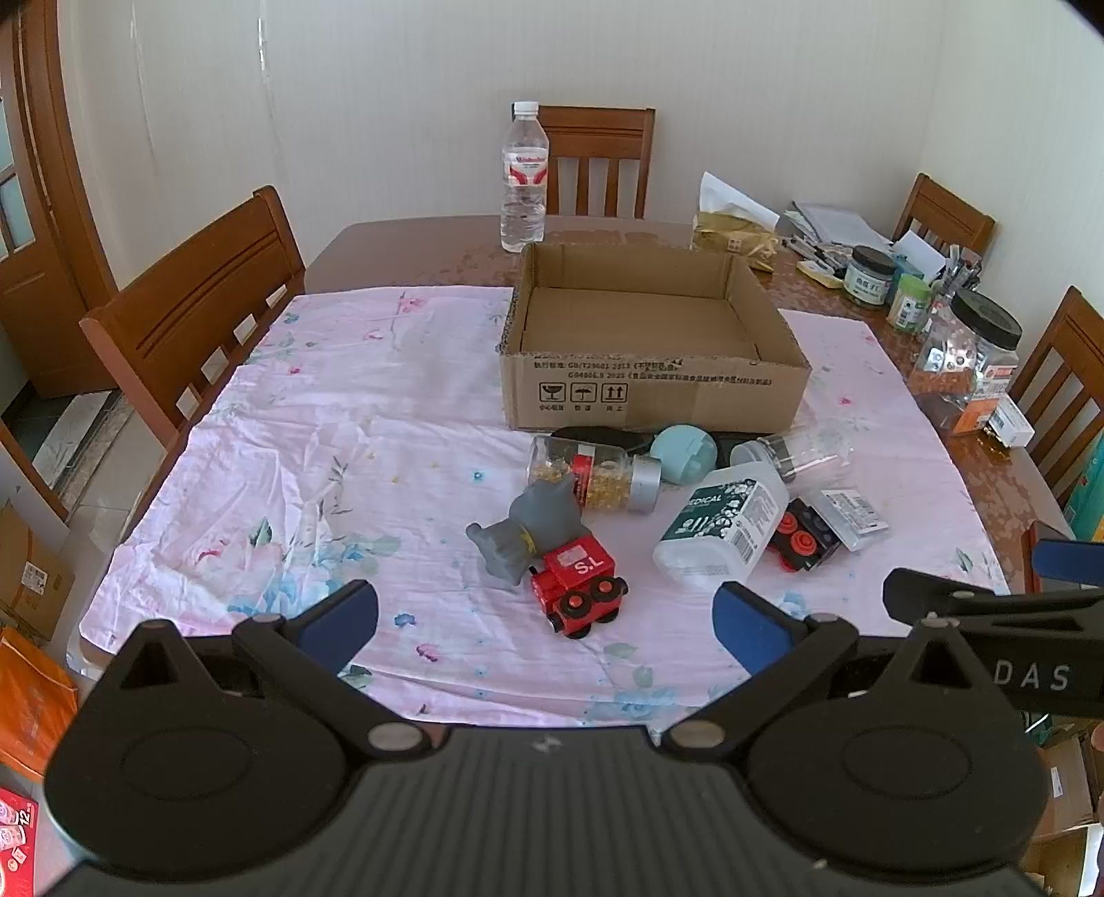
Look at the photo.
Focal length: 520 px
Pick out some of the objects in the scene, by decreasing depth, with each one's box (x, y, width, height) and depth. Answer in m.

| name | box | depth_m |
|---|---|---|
| wooden chair | [538, 106, 117, 113] | 1.173 |
| clear plastic water bottle | [500, 101, 49, 152] | 0.580 |
| green lidded jar | [888, 273, 43, 60] | 0.554 |
| wooden chair | [80, 186, 224, 262] | 0.516 |
| cardboard box | [498, 244, 312, 189] | 0.511 |
| clear jar with black lid | [909, 288, 113, 145] | 0.387 |
| light blue ball | [649, 424, 69, 62] | 0.381 |
| clear jar with silver lid | [527, 435, 134, 78] | 0.342 |
| black and red toy car | [768, 499, 72, 73] | 0.316 |
| gray plush toy | [465, 475, 125, 110] | 0.314 |
| red toy truck | [531, 535, 97, 104] | 0.297 |
| white plastic bottle | [653, 460, 136, 131] | 0.287 |

